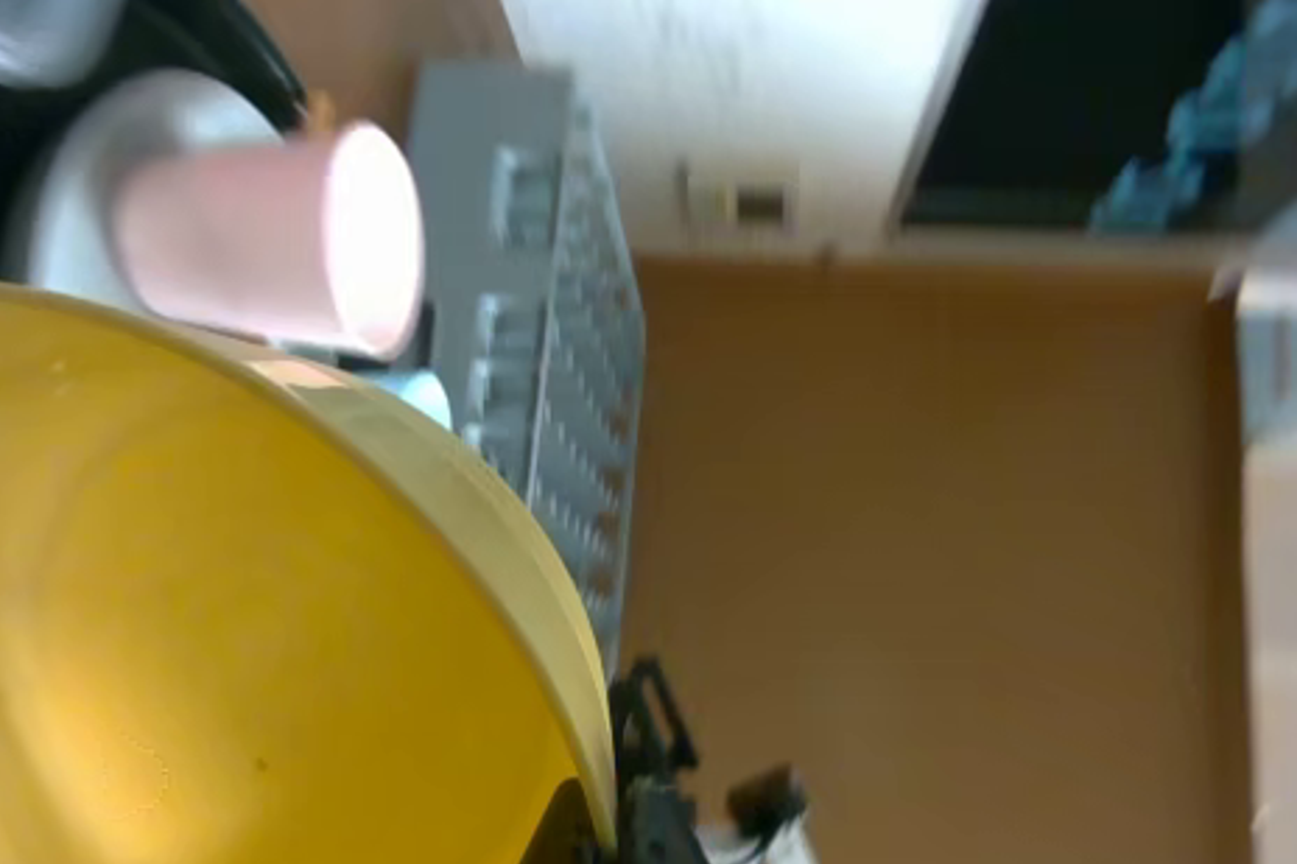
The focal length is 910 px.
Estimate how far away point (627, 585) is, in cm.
106.3
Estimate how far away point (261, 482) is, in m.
0.126
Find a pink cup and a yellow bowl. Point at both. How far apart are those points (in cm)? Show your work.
Pink cup: pixel (269, 233), depth ≈ 28.6 cm
Yellow bowl: pixel (169, 708), depth ≈ 14.1 cm
Offset in the image plane ≈ 12.4 cm
Depth offset = 28.6 − 14.1 = 14.5 cm
Distance = √(offset in the image plane² + depth offset²) = √(12.4² + 14.5²) = 19.1 cm
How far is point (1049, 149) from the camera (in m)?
0.872
